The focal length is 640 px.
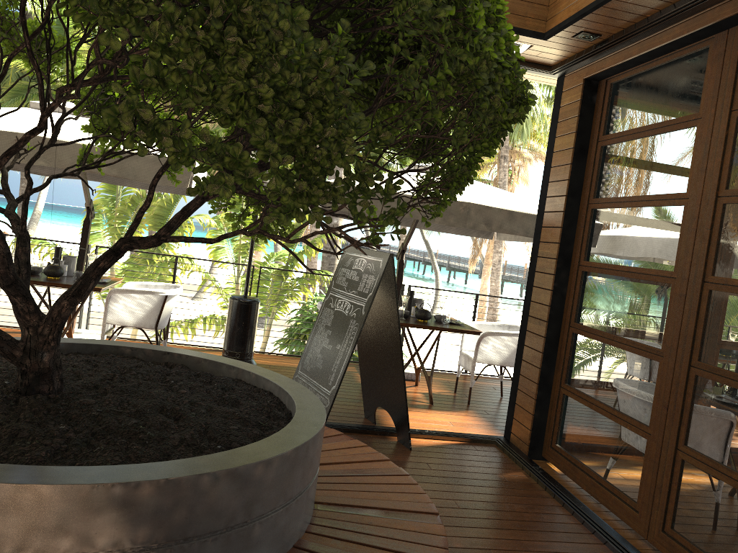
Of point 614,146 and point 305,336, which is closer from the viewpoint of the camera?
point 614,146

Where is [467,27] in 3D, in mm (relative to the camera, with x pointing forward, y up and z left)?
(1377, 512, -212)

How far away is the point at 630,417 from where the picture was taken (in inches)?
150

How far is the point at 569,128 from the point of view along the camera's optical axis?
15.6 feet

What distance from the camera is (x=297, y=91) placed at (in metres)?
1.06

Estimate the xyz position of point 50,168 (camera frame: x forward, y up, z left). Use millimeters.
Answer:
(6823, 1028, 3405)

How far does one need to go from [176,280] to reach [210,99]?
1082 centimetres

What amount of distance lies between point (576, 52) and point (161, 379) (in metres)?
3.64

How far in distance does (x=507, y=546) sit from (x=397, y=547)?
5.03ft

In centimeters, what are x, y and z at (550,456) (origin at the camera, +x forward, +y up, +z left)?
(467, -141, -132)

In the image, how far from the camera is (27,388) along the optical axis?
1.98 m

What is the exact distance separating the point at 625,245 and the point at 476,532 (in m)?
2.02

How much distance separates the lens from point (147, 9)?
2.91 feet

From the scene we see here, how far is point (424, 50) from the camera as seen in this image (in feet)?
5.16

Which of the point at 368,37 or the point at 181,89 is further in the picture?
the point at 368,37

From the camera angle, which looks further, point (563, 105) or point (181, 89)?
point (563, 105)

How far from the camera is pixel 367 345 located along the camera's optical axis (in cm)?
501

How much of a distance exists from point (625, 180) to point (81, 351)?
3.40 m

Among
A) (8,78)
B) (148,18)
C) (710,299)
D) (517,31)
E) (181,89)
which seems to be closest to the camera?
(181,89)

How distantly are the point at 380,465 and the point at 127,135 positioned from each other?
1.91 meters

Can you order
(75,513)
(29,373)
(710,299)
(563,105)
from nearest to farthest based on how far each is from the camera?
(75,513), (29,373), (710,299), (563,105)

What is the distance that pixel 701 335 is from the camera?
3328 mm

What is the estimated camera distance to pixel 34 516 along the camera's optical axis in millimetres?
1383
